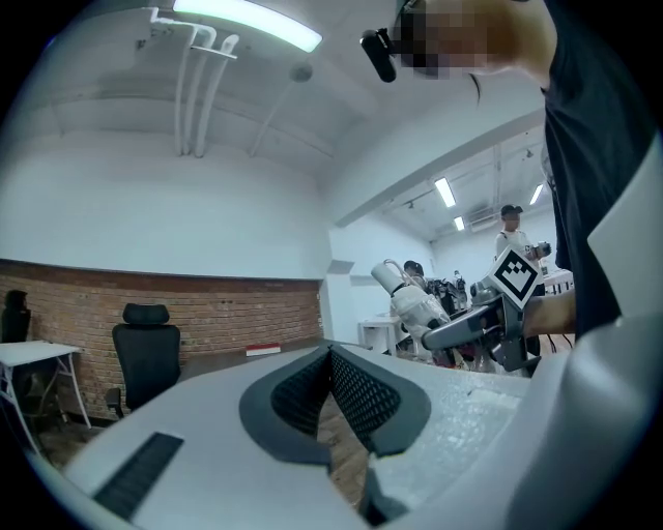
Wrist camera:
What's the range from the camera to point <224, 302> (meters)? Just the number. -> 1.34
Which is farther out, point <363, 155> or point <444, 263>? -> point <444, 263>
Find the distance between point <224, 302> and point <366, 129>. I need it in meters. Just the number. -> 2.64
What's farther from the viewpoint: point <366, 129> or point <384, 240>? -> point <384, 240>
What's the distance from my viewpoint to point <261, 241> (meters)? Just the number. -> 1.61
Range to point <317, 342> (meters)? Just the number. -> 1.46
